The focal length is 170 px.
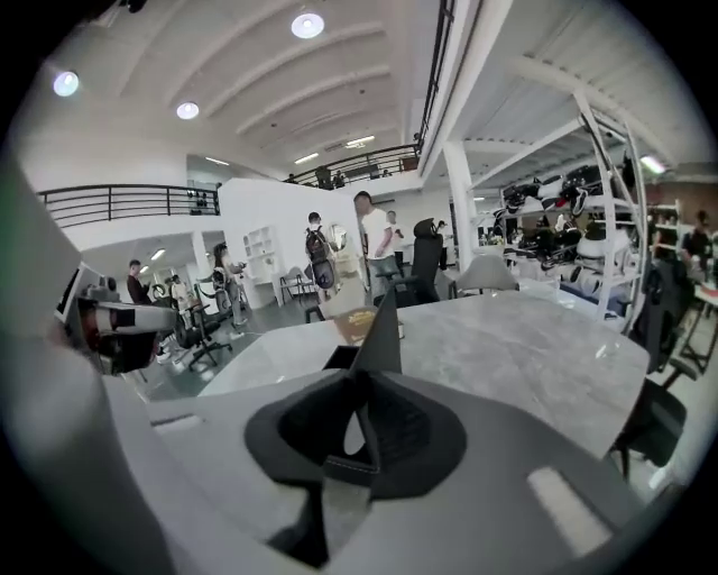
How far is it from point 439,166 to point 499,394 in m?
4.131

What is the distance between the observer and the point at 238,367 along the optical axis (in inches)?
17.68

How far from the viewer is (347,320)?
1.860 feet

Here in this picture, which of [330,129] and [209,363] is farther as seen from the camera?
[330,129]

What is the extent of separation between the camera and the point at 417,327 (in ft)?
1.726

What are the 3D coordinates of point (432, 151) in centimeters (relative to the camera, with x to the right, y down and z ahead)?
(139.5, -258.4, 259.5)

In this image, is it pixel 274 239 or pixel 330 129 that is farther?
pixel 330 129

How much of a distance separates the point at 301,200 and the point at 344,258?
170.8 cm

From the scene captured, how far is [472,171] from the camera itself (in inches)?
143.32

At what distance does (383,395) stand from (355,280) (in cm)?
110.1

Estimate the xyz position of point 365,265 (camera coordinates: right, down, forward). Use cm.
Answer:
(12.3, -44.9, 371.8)

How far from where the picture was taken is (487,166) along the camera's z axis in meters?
3.223

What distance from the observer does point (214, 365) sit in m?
1.660

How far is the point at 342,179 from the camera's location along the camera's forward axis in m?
4.890

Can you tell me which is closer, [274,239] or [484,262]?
[484,262]

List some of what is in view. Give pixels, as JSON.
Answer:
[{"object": "thin lid", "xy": [380, 323]}]

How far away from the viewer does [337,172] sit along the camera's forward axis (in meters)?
4.902

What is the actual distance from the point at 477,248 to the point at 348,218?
252.0 cm
